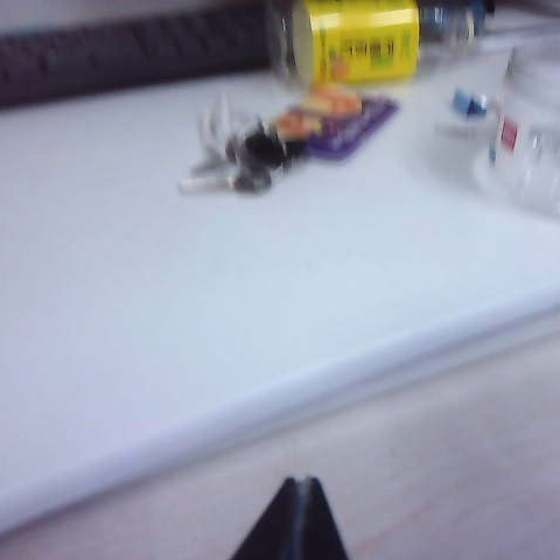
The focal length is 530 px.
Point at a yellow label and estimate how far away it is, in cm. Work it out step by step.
Position in the image: (365, 40)
Edge pixels: (312, 41), (418, 41)
Apparent size = 418 − 312 = 106 px
Physical size ≈ 8.2 cm
Depth = focal length × physical size ÷ apparent size = 530 × 8.2 ÷ 106 = 41.0 cm
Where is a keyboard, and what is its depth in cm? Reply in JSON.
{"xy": [36, 67], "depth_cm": 38.2}
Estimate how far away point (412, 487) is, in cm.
22.6
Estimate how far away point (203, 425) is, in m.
0.186
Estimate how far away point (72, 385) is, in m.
0.195
